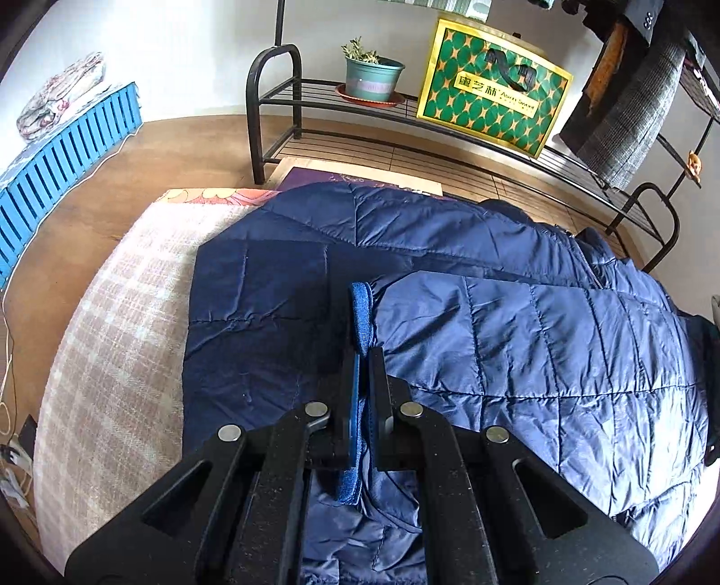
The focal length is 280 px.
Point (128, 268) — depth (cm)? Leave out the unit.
19.1

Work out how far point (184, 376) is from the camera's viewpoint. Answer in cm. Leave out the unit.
12.0

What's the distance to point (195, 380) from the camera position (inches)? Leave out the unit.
4.7

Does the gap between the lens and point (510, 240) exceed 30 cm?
no

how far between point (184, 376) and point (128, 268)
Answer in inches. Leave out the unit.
6.2

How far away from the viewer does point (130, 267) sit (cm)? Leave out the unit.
19.2

